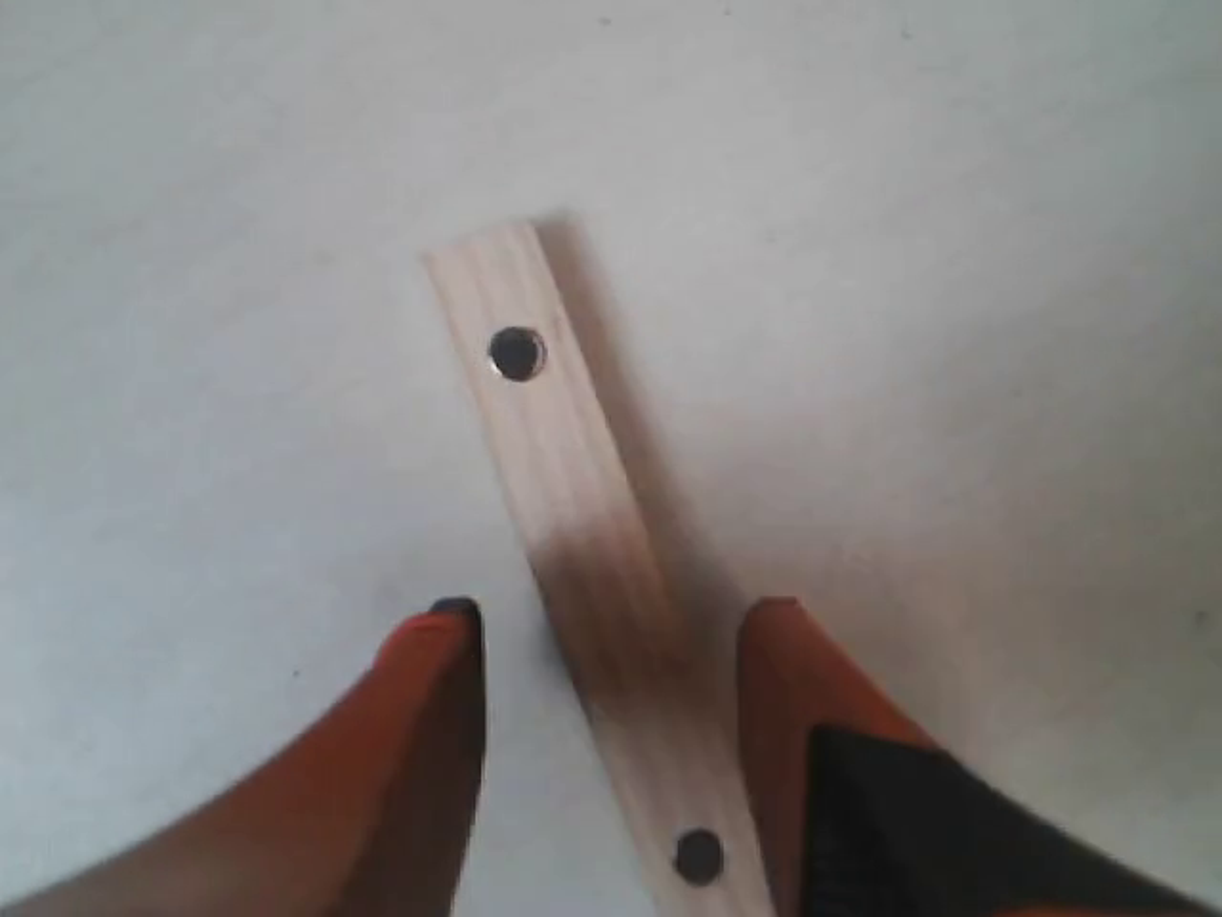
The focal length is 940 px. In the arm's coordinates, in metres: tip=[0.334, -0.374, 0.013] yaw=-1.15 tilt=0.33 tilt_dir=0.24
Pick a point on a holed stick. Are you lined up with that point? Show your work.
Holed stick: at (575, 554)
Spot straight below the gripper: (615, 646)
Error right in the image ≈ -0.006 m
Error up in the image ≈ 0.011 m
Image right, in the arm's axes = (cos(yaw), sin(yaw)) = (cos(-1.15), sin(-1.15)) = (0.408, -0.913)
Image up, in the arm's axes = (-sin(yaw), cos(yaw)) = (0.913, 0.408)
Move = error right · image right + error up · image up = -0.006 · (0.408, -0.913) + 0.011 · (0.913, 0.408) = (0.008, 0.010) m
Target = tip + move = (0.334, -0.374) + (0.008, 0.010) = (0.342, -0.364) m
Length of the move = √(0.008² + 0.010²) = 0.013 m
Lined up (within 0.02 m)? 0.013 < 0.02, so yes
